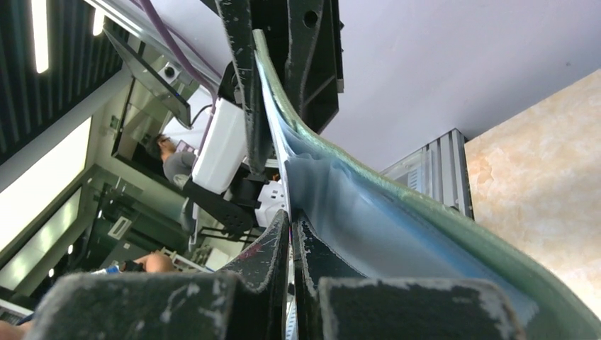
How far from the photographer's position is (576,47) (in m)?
0.500

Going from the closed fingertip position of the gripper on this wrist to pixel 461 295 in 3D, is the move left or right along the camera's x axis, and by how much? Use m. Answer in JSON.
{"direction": "right", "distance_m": 0.021}

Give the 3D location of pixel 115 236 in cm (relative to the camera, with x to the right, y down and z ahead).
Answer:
(-302.7, 106.1, 497.5)

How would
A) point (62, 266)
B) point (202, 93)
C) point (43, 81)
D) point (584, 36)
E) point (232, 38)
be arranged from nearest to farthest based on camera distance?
point (232, 38)
point (584, 36)
point (202, 93)
point (43, 81)
point (62, 266)

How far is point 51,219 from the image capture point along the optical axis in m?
4.646

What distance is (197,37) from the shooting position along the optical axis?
0.674 metres

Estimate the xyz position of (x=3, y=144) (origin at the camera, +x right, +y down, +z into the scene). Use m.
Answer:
(-3.042, -0.279, 3.099)

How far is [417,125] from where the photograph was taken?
69.6 cm

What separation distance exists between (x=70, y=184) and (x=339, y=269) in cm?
599.4

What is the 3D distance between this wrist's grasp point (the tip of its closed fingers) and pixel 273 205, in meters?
0.331

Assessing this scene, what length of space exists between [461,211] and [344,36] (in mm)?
392

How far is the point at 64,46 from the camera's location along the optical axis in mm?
3041

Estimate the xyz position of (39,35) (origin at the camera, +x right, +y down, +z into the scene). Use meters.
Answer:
(-2.277, -1.195, 2.640)

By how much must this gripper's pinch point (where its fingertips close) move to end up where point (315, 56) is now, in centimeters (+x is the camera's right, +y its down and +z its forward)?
(1.3, -9.1, 3.6)

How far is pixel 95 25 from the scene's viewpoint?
129.31 inches

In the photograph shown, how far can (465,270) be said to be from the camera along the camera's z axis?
0.088 m

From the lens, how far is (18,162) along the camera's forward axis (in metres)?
3.386

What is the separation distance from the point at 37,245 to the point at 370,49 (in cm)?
576.3

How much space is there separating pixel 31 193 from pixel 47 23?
7.587 feet

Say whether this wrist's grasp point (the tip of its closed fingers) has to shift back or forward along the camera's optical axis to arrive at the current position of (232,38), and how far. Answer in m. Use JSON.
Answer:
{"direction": "forward", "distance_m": 0.019}

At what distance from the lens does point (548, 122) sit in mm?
488

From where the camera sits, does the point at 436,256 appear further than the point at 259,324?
Yes

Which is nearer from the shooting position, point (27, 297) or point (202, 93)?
point (202, 93)

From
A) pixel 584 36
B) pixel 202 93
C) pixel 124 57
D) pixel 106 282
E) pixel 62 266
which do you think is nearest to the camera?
pixel 106 282

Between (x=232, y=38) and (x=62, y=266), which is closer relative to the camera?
(x=232, y=38)

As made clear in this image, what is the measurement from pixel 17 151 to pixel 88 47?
1.420 metres

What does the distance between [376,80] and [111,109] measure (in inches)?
200.16
